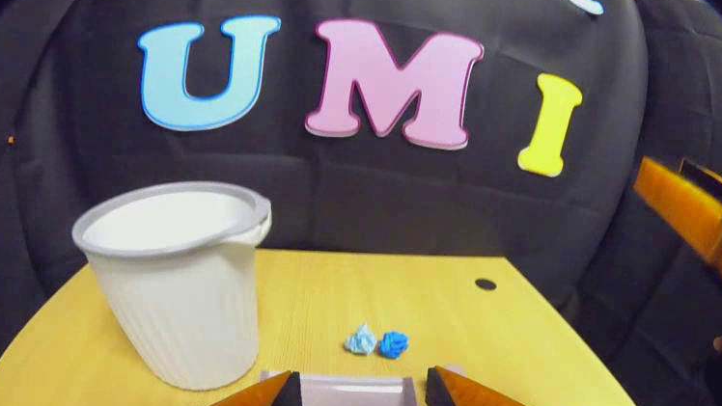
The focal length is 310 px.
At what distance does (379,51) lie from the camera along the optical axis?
481 millimetres

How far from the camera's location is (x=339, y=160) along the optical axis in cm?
55.9

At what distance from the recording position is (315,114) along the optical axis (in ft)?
1.712

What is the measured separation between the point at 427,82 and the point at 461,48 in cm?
10.7

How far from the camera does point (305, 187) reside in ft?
1.890

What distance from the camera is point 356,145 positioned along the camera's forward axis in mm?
550

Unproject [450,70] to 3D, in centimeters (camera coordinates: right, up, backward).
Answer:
(15.9, 27.8, -49.9)

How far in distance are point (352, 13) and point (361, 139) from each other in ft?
0.902

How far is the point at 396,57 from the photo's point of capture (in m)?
0.485

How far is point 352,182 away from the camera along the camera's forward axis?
57.8 cm

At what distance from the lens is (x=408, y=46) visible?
478mm

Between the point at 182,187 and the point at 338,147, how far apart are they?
28.6cm

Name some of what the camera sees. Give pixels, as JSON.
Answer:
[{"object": "pale blue crumpled paper scrap", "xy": [360, 338]}, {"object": "light wooden table", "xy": [60, 375]}, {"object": "white ribbed plastic garbage bin", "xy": [179, 284]}]

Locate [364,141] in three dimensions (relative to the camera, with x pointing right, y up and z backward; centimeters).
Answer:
(0.6, 12.8, -55.0)
